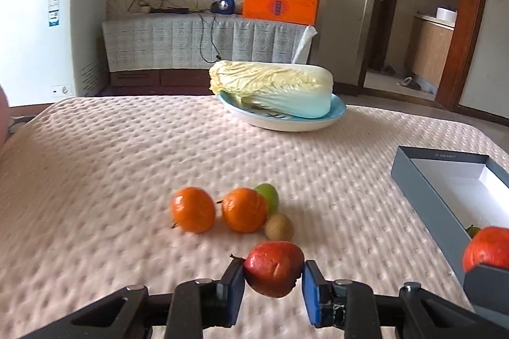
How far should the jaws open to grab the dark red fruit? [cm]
2.7 cm
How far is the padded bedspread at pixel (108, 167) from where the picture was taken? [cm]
32.4 cm
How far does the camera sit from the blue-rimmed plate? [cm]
47.8 cm
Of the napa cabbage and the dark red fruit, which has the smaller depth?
The dark red fruit
